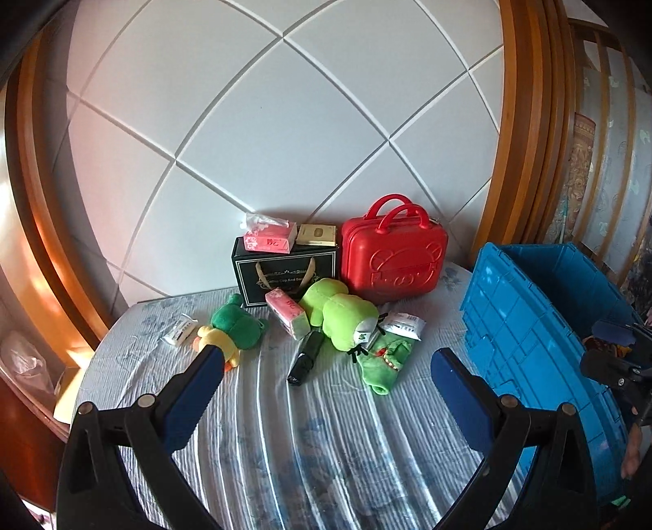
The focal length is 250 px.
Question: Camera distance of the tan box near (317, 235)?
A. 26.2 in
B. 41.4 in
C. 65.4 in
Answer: A

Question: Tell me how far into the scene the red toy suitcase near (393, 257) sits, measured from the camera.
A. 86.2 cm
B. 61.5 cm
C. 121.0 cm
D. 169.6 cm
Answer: B

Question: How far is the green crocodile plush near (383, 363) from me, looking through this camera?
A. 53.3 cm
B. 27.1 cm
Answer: A

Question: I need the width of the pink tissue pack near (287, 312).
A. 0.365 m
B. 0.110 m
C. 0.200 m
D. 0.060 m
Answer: D

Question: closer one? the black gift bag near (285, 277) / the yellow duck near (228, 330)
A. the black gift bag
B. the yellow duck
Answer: B

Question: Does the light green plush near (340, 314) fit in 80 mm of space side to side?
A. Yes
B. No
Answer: B

